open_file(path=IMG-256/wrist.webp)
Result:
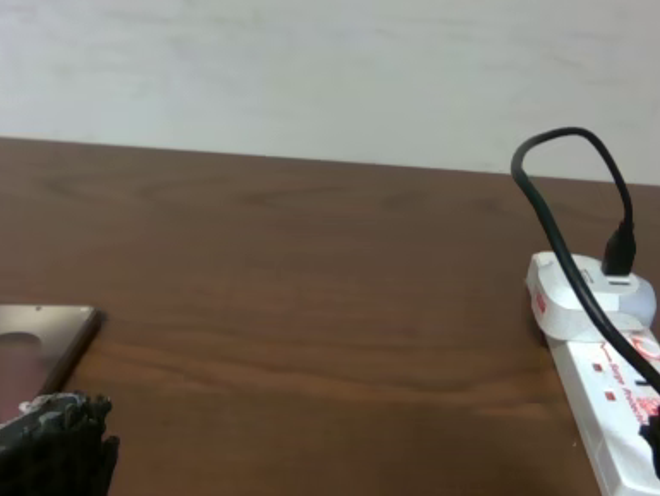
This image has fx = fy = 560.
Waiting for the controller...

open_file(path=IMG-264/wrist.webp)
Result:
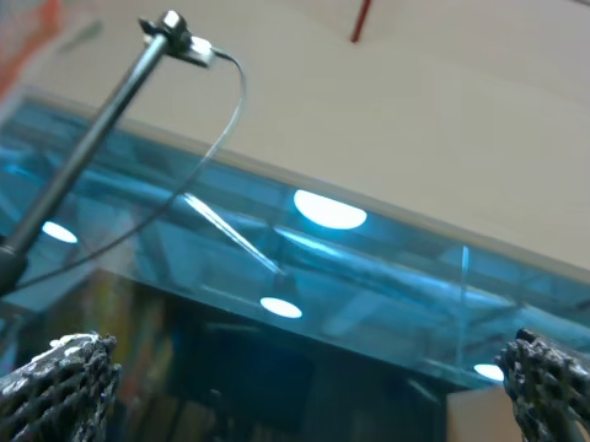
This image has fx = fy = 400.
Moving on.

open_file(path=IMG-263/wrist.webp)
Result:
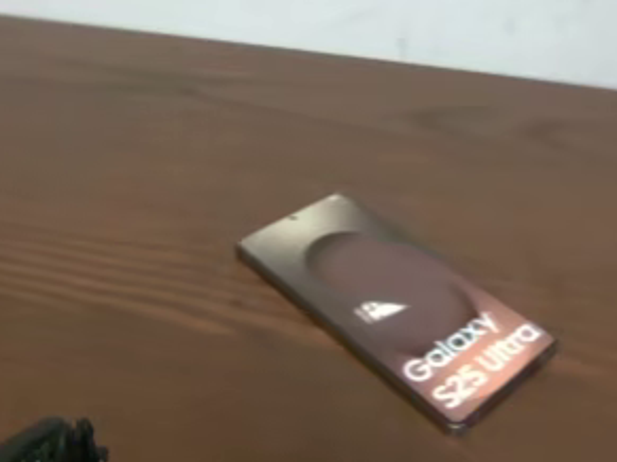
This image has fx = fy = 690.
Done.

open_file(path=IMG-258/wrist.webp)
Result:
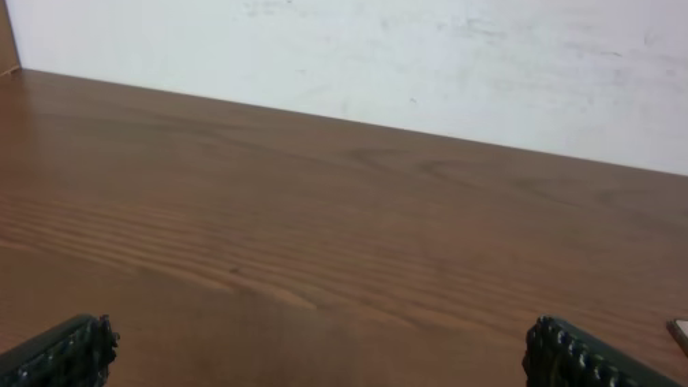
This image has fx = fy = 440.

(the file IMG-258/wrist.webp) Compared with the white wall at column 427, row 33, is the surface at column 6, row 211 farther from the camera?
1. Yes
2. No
2
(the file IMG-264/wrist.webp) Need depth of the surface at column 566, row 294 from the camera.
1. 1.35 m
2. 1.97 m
2
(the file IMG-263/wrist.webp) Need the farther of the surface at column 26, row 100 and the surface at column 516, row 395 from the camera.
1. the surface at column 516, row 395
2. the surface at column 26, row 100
2
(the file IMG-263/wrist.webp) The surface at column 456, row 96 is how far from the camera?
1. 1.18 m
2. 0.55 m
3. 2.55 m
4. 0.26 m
2
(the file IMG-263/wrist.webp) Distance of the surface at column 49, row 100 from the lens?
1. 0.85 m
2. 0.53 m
2
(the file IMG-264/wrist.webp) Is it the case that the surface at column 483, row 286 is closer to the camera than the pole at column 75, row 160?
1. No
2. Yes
1
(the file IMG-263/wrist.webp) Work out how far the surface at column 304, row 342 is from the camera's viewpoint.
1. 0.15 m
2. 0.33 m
2
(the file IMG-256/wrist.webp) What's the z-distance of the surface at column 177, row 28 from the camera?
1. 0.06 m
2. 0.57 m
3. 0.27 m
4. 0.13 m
2
